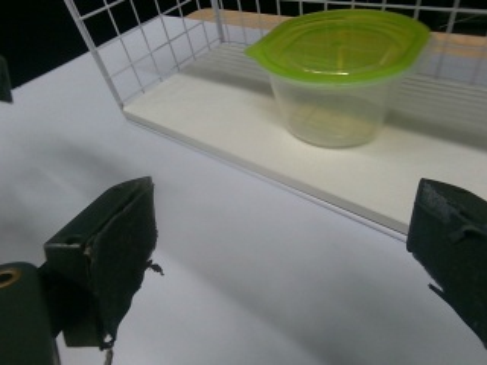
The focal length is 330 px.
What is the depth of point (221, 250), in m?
0.204
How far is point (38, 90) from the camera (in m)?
0.409
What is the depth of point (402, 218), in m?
0.185
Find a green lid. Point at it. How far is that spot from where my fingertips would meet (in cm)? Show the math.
Where the fingertips would meet: at (275, 201), depth ≈ 11.2 cm
Green lid: at (338, 69), depth ≈ 19.3 cm
Forward = object depth - fingertip depth = 19.3 - 11.2 = 8.1 cm
Right of the fingertips ≈ 4.3 cm
Down from the fingertips ≈ -7.2 cm
Straight-line distance = √(forward² + right² + down²) = √(8.1² + 4.3² + (-7.2)²) = 11.7 cm
